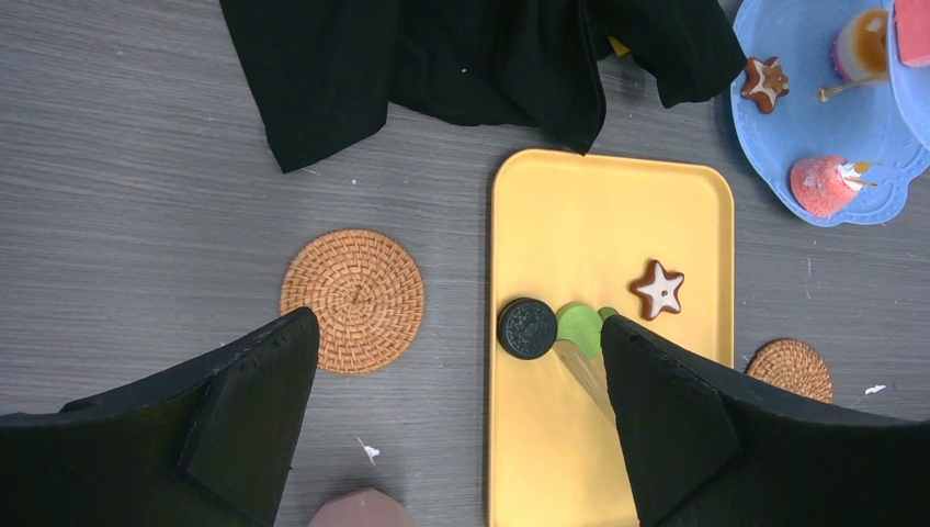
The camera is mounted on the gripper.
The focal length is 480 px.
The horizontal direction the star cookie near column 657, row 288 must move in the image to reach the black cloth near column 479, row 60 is left.
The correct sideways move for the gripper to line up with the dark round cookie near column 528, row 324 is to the right.
